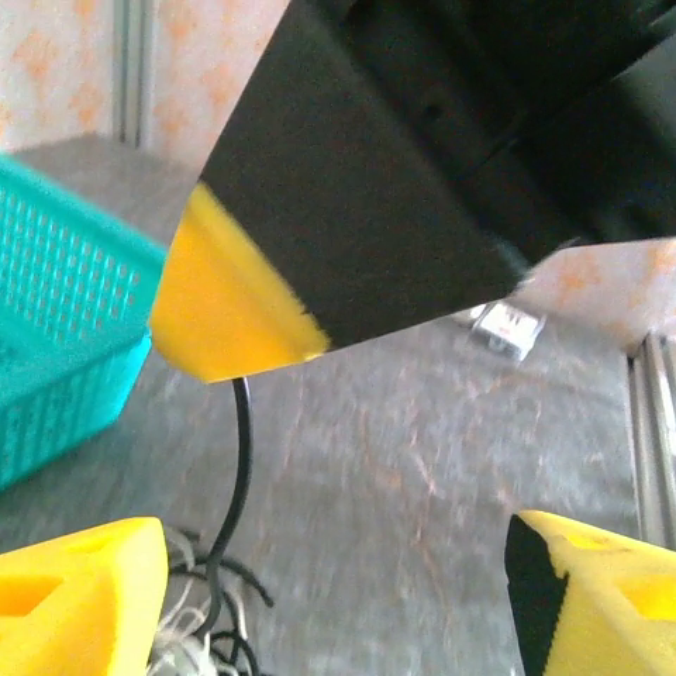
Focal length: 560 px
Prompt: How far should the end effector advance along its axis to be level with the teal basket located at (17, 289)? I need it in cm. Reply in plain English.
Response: Roughly 28.2 centimetres ahead of the tips.

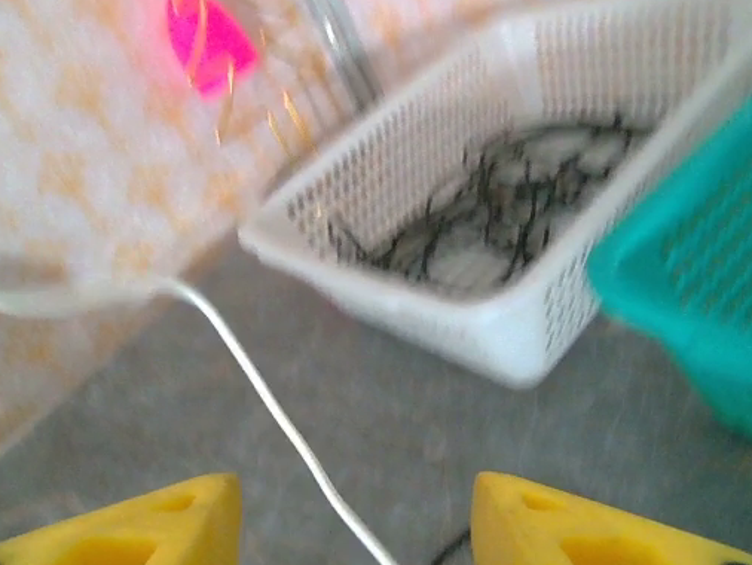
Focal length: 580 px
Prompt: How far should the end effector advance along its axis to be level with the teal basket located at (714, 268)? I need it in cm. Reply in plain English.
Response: Roughly 18.3 centimetres ahead of the tips.

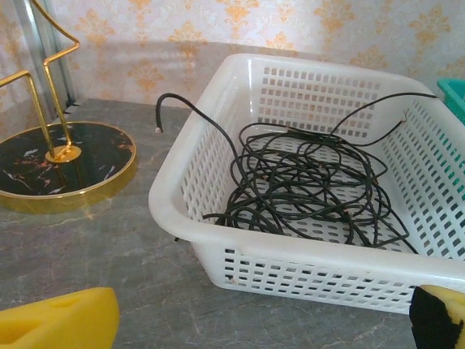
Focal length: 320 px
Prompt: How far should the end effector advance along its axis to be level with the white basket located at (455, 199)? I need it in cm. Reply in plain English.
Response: Roughly 18.6 centimetres ahead of the tips.

